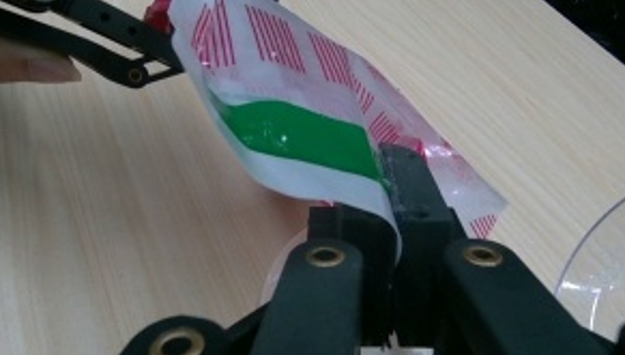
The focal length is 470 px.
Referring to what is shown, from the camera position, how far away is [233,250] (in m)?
0.25

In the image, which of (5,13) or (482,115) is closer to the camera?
(5,13)

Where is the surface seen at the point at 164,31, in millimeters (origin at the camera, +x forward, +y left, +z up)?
(172, 55, 54)

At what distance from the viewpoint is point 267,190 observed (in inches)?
11.09

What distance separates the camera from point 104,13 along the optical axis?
16.3cm

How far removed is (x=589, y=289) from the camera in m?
0.14

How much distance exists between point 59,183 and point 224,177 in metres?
0.09

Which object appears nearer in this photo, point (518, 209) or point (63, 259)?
point (63, 259)

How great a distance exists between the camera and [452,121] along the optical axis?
1.164 ft

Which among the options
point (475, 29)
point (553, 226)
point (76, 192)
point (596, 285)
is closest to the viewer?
point (596, 285)

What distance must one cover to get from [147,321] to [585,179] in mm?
316

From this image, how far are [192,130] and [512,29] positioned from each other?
0.35 m

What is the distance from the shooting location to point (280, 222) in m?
0.27

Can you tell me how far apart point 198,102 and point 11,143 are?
0.11 m

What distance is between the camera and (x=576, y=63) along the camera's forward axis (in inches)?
17.69

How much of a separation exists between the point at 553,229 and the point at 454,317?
0.907 feet

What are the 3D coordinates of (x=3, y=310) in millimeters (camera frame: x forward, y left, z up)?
(215, 137, -59)

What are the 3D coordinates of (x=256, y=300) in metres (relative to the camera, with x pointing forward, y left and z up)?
(0.240, 0.028, -0.061)

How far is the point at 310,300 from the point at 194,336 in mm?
16

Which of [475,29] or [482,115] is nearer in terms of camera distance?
[482,115]

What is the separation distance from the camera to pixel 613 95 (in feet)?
1.39

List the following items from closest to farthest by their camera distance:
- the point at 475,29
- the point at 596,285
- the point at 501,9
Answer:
the point at 596,285
the point at 475,29
the point at 501,9

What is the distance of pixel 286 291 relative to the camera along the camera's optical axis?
68 mm
